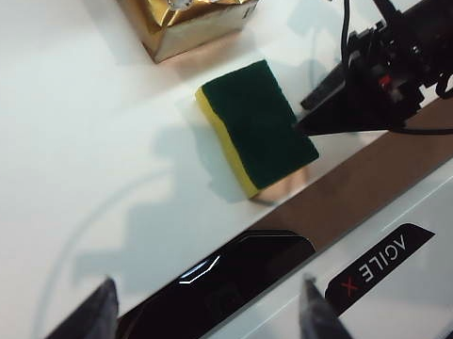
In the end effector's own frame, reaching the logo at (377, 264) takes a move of 0.124 m right, 0.225 m down and 0.220 m forward.
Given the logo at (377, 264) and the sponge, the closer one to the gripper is the sponge.
